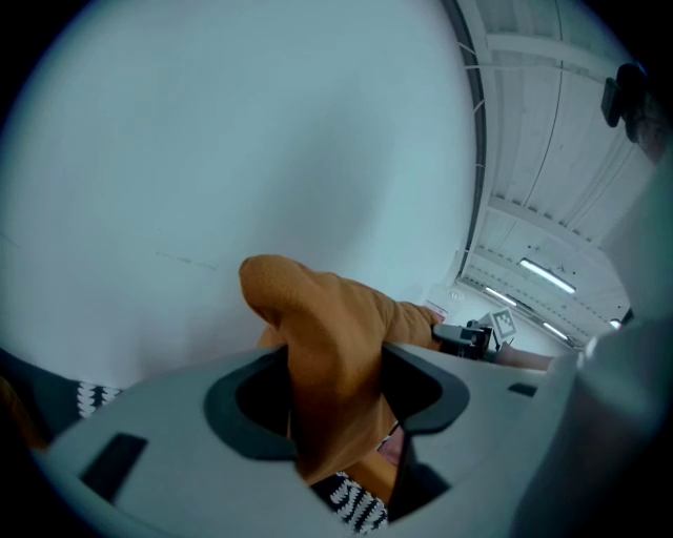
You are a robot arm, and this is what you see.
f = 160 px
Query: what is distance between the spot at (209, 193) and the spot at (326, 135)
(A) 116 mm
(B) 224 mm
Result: B
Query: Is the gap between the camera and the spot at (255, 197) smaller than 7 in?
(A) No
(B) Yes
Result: A
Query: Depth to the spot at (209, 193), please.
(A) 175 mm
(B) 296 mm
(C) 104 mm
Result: A
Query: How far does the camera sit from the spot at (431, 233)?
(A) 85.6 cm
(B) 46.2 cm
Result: A
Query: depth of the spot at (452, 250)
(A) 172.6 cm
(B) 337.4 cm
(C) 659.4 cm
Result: A
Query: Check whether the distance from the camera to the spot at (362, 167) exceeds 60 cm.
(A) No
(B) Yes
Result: A
